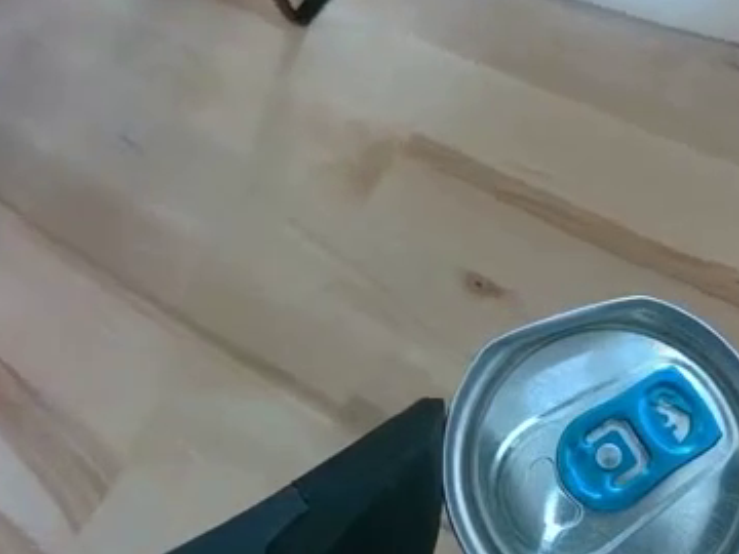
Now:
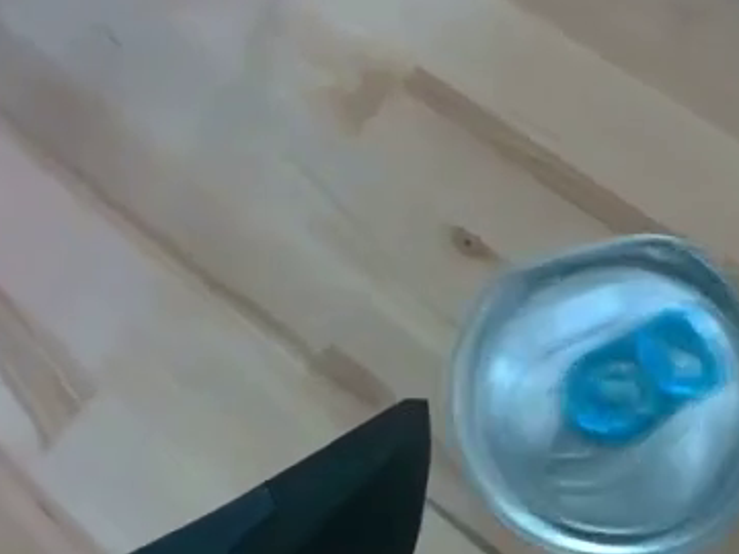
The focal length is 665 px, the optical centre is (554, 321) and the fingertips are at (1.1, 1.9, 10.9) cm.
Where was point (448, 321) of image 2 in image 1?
[466, 357]
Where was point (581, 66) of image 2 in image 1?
[567, 115]
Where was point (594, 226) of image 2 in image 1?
[601, 256]
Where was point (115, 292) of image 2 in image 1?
[142, 371]
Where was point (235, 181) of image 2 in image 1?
[251, 256]
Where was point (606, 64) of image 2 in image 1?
[590, 110]
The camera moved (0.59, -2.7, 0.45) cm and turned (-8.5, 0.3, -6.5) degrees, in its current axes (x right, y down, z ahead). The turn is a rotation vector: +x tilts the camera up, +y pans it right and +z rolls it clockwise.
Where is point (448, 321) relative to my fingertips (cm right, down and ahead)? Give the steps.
Match in image 1: (466, 357)
Lens distortion: small
Corrected for the turn = (466, 357) rotated by (8.5, -0.3, 6.5) degrees = (464, 248)
Parallax in y = 248 - 321 = -73 px
Pixels from centre = 248 - 321 = -73 px
Depth = (focal length * move down - pixels from centre * move ahead) / parallax = (665 * (-2.7) - (-73) * 0.45) / (-73) = (-1795.5 - (-32.85)) / (-73) = -1762.65 / (-73) = 24.1 cm
Right of the camera = (x - centre x) * depth / focal length = (448 - 554) * 24.1 / 665 = -3.8 cm
Down from the camera = (y - centre y) * depth / focal length = (321 - 321) * 24.1 / 665 = 0.0 cm
Offset = (right, down, depth) - fingertips = (-3.8, 0.0, 24.1) - (1.1, 1.9, 10.9) = (-4.9, -1.9, 13.2) cm
Between the fingers? no
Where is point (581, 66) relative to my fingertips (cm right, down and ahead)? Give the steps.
Match in image 1: (567, 115)
Lens distortion: small
Corrected for the turn = (567, 115) rotated by (8.5, -0.3, 6.5) degrees = (595, 4)
Parallax in y = 4 - 66 = -62 px
Pixels from centre = 4 - 321 = -317 px
Depth = (focal length * move down - pixels from centre * move ahead) / parallax = (665 * (-2.7) - (-317) * 0.45) / (-62) = (-1795.5 - (-142.65)) / (-62) = -1652.85 / (-62) = 26.7 cm
Right of the camera = (x - centre x) * depth / focal length = (581 - 554) * 26.7 / 665 = 1.1 cm
Down from the camera = (y - centre y) * depth / focal length = (66 - 321) * 26.7 / 665 = -10.2 cm
Offset = (right, down, depth) - fingertips = (1.1, -10.2, 26.7) - (1.1, 1.9, 10.9) = (0.0, -12.1, 15.8) cm
Between the fingers? no
